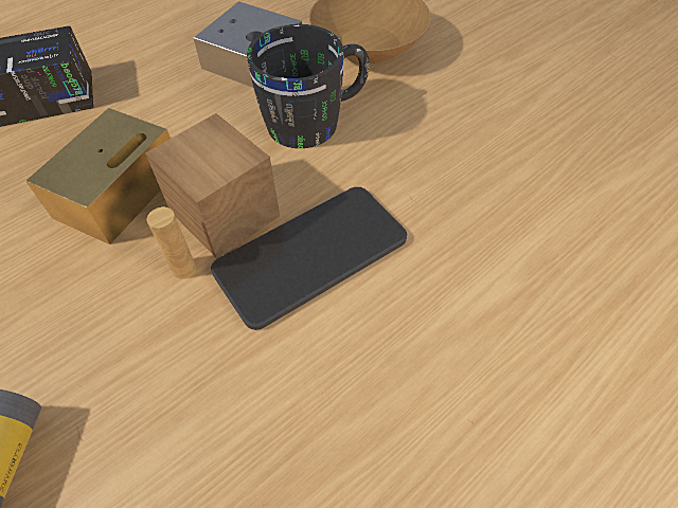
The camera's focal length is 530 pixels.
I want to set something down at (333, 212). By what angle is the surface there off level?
0°
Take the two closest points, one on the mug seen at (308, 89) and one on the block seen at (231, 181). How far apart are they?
4.9 cm
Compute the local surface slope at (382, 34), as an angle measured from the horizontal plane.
2°
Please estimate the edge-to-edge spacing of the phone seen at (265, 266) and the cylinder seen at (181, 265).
1.4 cm
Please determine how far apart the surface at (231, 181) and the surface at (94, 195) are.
11.4 cm
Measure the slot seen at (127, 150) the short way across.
1.2 cm
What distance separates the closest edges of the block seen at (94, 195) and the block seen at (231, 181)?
2.4 cm
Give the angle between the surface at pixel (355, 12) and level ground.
44°
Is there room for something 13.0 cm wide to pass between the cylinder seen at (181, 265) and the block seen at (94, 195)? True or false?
false
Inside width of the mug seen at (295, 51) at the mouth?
7.7 cm
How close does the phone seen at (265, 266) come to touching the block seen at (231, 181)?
0.4 cm
